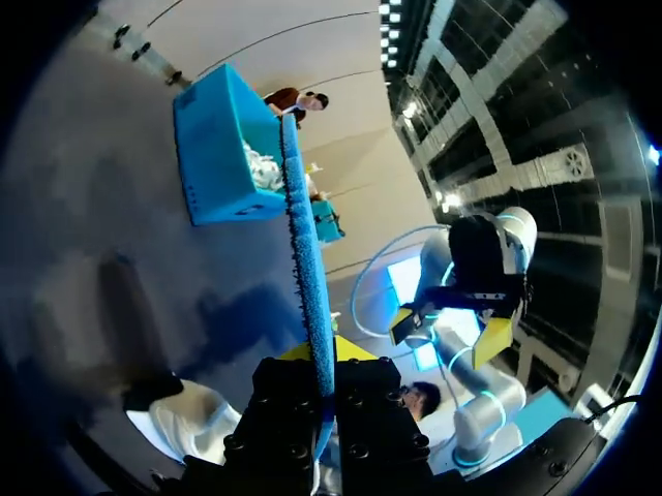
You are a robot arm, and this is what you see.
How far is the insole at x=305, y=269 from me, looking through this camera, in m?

0.059

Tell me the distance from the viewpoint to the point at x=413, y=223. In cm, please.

223.1

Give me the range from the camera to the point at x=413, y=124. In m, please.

5.123

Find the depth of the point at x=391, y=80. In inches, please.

169.6

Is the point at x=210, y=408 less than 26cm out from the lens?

yep

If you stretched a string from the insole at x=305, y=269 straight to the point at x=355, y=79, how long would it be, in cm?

252.3

